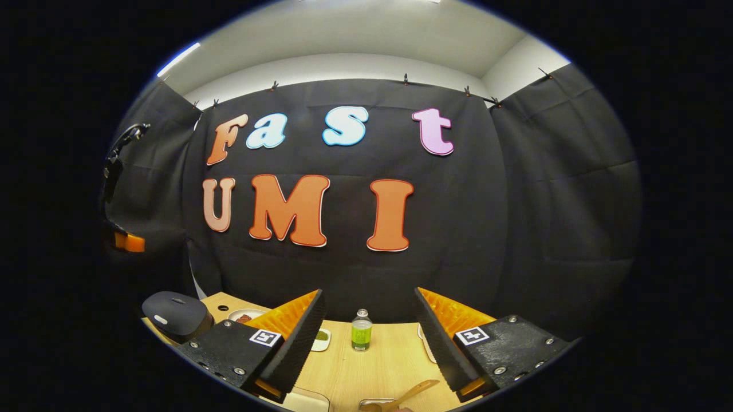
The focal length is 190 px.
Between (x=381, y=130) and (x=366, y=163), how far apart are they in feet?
0.624

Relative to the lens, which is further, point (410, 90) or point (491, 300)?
point (410, 90)

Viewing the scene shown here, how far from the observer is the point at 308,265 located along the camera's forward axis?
675mm

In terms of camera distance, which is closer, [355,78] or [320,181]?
[320,181]

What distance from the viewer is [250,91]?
2.557ft

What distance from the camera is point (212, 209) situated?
2.239ft

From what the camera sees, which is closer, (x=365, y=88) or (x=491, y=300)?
(x=491, y=300)

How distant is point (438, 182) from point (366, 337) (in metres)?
0.682

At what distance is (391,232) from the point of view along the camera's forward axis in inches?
26.85

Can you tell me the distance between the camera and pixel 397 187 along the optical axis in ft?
2.286

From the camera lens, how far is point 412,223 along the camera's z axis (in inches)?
26.95

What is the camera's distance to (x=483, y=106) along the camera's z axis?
0.763 m

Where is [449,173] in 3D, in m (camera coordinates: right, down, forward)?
(0.342, -0.175, 0.707)

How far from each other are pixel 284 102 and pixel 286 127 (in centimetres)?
19.8

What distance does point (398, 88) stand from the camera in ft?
2.524

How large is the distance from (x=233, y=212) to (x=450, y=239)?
95.8 centimetres

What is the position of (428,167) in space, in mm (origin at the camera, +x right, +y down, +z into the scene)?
(249, -198, 709)

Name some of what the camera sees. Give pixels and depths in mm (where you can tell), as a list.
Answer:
- rice cooker [174, 313]
- green bottle [361, 331]: 403 mm
- wooden spoon handle [409, 393]
